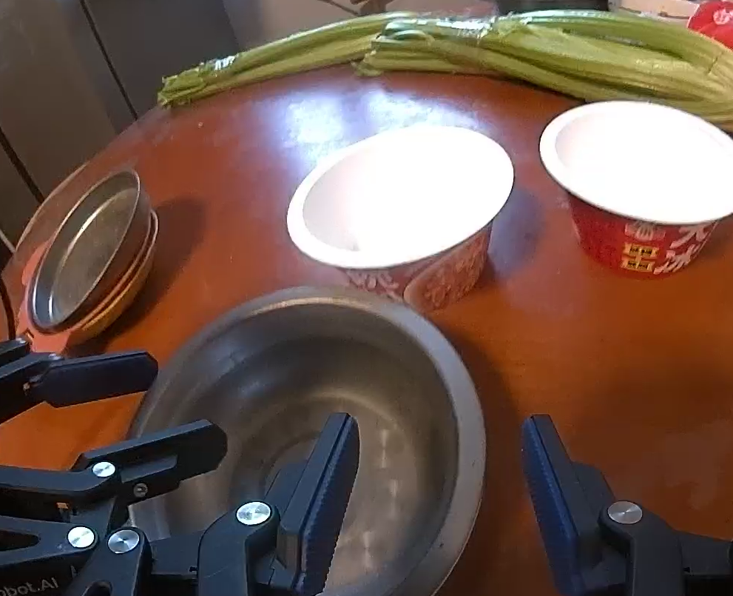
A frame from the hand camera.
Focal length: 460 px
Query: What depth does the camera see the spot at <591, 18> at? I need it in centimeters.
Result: Around 29.0 centimeters.
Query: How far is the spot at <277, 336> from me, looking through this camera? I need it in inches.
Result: That's 7.7 inches.
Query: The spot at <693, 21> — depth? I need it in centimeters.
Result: That's 26.1 centimeters.
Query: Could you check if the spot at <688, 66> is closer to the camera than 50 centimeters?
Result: yes
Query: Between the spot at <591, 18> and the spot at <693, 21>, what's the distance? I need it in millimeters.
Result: Close to 98 millimeters.
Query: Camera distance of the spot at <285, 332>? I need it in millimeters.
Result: The depth is 194 millimeters.
